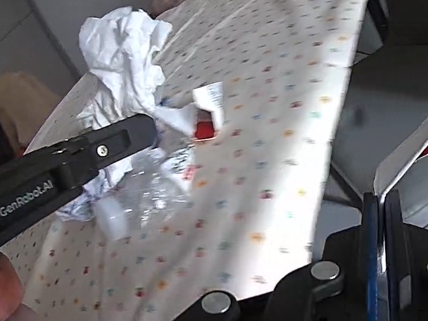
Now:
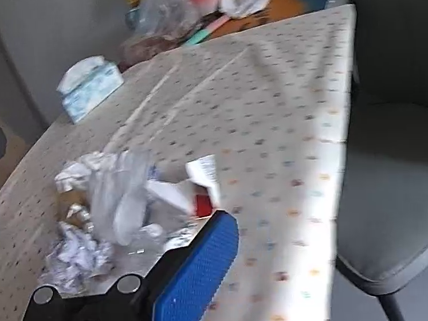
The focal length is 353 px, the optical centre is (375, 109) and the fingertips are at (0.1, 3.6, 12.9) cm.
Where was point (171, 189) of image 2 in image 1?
[176, 114]
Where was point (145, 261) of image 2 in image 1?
[144, 181]
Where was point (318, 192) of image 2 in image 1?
[316, 113]
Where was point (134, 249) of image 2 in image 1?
[137, 172]
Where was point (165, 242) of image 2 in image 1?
[163, 162]
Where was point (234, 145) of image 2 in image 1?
[244, 74]
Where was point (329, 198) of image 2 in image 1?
[328, 120]
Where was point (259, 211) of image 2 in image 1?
[257, 133]
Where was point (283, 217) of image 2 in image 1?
[278, 137]
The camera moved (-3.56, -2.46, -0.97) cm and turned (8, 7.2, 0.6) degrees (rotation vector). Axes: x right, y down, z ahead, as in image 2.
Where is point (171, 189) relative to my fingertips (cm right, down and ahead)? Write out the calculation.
In image 1: (176, 114)
Lens distortion: large, but it has little effect on this depth
Without the rotation = (176, 114) rotated by (-8, -7.2, -0.6) degrees = (110, 169)
Parallax in x = 110 − 171 = -61 px
Pixels from centre = 110 − 375 = -265 px
Depth = (focal length × move right − pixels from centre × move ahead) / parallax = (353 × (-3.56) − (-265) × (-0.97)) / (-61) = (-1256.68 − 257.05) / (-61) = -1513.73 / (-61) = 24.8 cm
Right of the camera ≈ -16.6 cm
Down from the camera ≈ 6.5 cm
From the fingertips = (right, down, depth) − fingertips = (-16.6, 6.5, 24.8) − (0.1, 3.6, 12.9) = (-16.7, 2.9, 11.9) cm
Would the fingertips close on that exact spot? no
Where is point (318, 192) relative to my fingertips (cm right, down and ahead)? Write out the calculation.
In image 1: (316, 113)
Lens distortion: small
Without the rotation = (316, 113) rotated by (-8, -7.2, -0.6) degrees = (268, 165)
Parallax in x = 268 − 318 = -50 px
Pixels from centre = 268 − 375 = -107 px
Depth = (focal length × move right − pixels from centre × move ahead) / parallax = (353 × (-3.56) − (-107) × (-0.97)) / (-50) = (-1256.68 − 103.79) / (-50) = -1360.47 / (-50) = 27.2 cm
Right of the camera ≈ -4.5 cm
Down from the camera ≈ 6.5 cm
From the fingertips = (right, down, depth) − fingertips = (-4.5, 6.5, 27.2) − (0.1, 3.6, 12.9) = (-4.6, 2.9, 14.3) cm
Would the fingertips close on that exact spot? no
